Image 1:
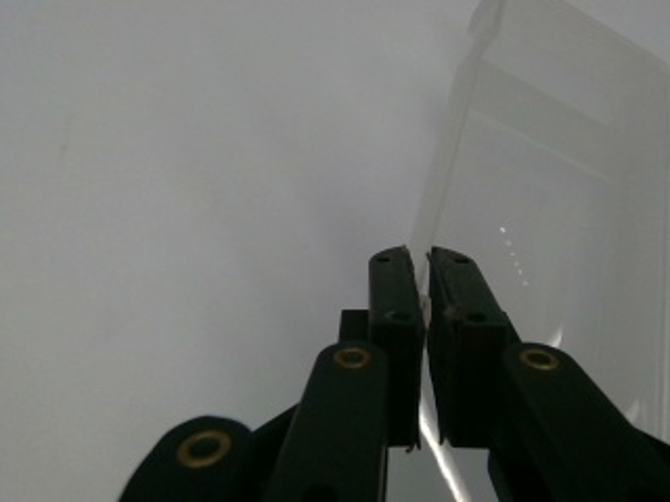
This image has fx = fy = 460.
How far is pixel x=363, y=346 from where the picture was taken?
Around 7.5 cm

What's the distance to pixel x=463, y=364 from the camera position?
Around 7.2 cm

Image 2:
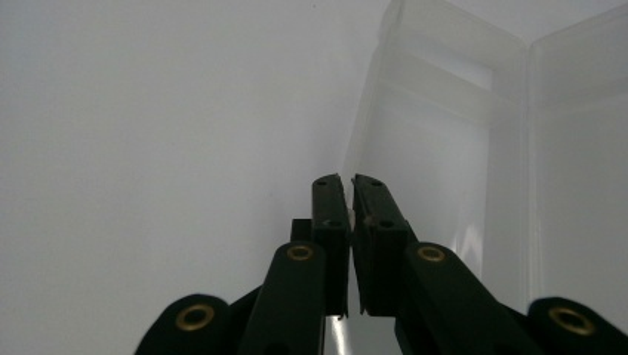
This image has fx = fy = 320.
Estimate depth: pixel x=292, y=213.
Around 13.4 cm

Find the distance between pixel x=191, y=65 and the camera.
Around 15.8 cm

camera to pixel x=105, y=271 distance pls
Around 11.8 cm

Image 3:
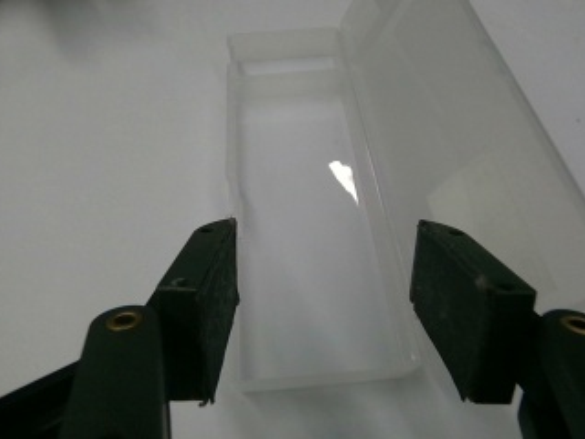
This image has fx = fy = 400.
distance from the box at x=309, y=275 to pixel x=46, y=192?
Around 15.0 cm

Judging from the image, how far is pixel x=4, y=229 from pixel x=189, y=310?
Around 18.4 cm

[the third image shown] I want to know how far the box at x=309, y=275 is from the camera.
Around 18.6 cm

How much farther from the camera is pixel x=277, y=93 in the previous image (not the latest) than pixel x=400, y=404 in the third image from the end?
7.9 cm

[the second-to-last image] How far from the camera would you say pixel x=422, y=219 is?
Around 12.5 cm

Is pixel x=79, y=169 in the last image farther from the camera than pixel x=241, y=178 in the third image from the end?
Yes

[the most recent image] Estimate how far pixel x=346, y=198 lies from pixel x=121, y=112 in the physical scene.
Around 15.1 cm

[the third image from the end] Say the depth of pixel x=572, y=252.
Around 15.5 cm

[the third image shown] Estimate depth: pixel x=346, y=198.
Around 20.9 cm

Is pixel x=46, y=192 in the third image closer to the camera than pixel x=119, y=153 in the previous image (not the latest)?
No

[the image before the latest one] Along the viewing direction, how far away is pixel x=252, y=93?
Around 15.6 cm

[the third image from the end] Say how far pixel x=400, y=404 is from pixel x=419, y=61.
Around 16.0 cm

